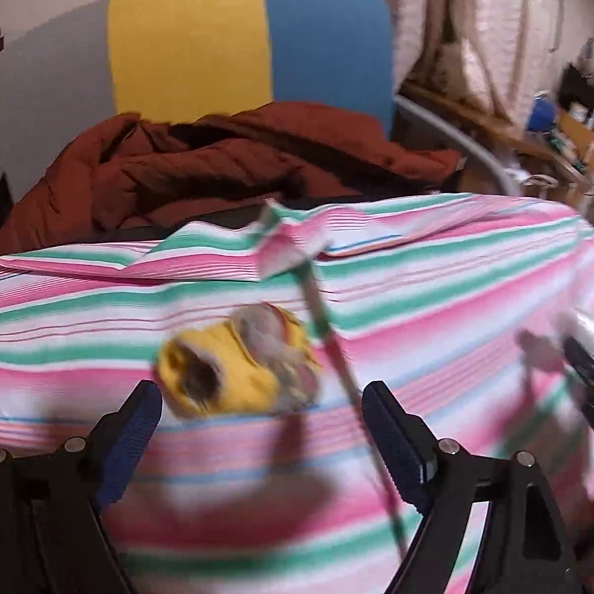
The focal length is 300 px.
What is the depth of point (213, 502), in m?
0.129
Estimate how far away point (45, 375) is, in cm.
16.8
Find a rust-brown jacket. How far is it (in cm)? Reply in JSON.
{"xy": [218, 163], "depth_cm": 32.3}
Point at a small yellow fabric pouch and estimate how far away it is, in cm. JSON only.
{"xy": [239, 364], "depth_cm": 11.9}
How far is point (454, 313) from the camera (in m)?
0.205
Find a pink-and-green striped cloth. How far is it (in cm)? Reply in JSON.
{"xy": [23, 309], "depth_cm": 20.2}
